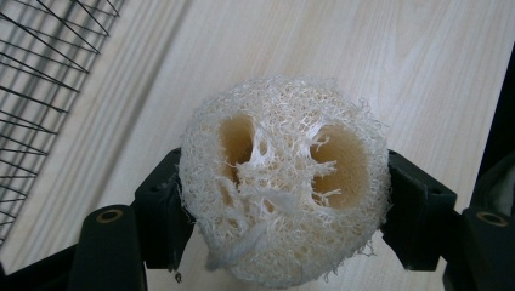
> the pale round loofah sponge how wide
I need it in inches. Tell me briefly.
Close to 2.4 inches.
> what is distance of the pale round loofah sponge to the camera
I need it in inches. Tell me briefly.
The camera is 2.9 inches from the pale round loofah sponge.
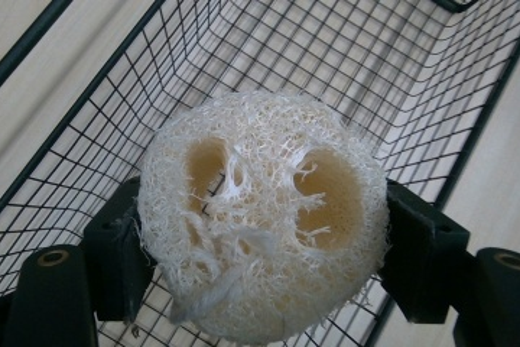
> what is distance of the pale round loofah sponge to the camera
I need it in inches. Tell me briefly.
The camera is 2.8 inches from the pale round loofah sponge.
